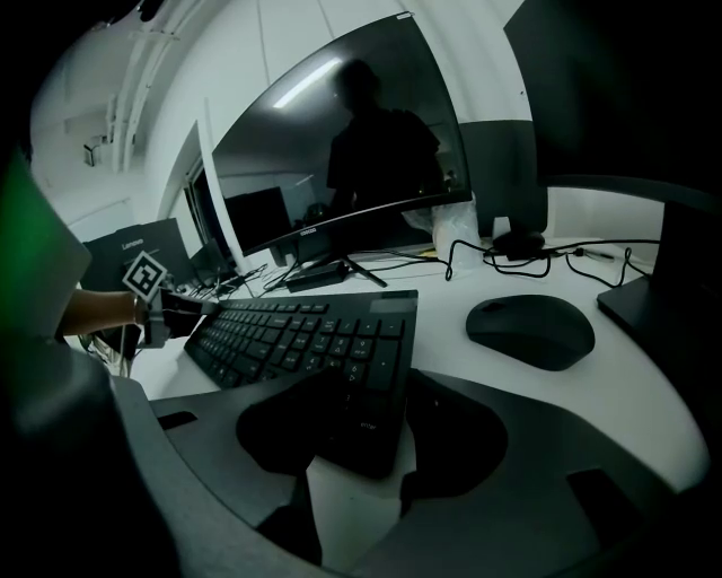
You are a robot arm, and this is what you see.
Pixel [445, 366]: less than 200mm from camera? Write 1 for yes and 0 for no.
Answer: 1
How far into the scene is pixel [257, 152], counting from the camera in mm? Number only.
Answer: 291
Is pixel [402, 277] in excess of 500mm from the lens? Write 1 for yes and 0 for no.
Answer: 0
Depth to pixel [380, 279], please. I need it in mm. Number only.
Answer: 287
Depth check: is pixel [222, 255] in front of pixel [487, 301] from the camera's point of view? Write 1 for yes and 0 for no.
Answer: 0
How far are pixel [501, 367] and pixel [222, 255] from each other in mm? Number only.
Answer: 1113
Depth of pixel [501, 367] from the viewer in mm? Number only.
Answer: 104
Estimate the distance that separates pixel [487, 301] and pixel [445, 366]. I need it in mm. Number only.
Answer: 80
